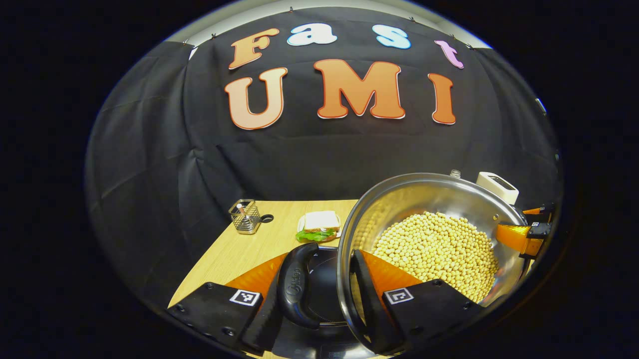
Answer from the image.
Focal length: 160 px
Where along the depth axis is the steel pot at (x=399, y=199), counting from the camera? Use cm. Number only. 19.7
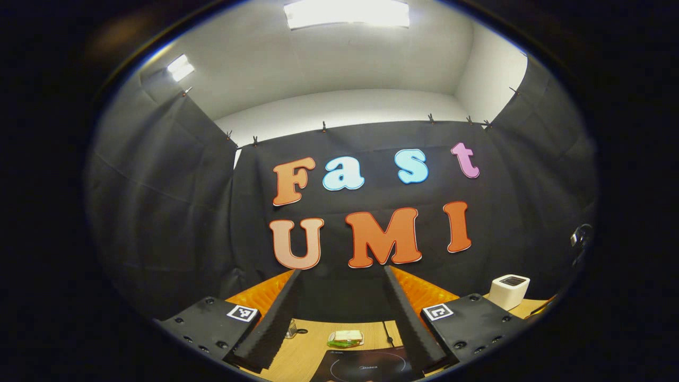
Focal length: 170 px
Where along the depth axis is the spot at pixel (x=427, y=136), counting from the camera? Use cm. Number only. 96.6
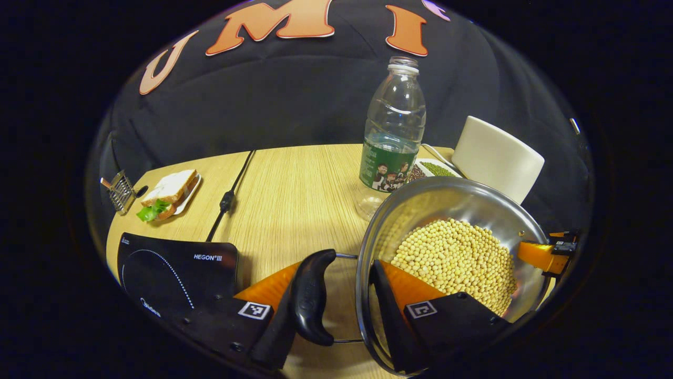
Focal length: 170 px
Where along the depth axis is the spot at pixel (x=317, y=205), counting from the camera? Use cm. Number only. 25.3
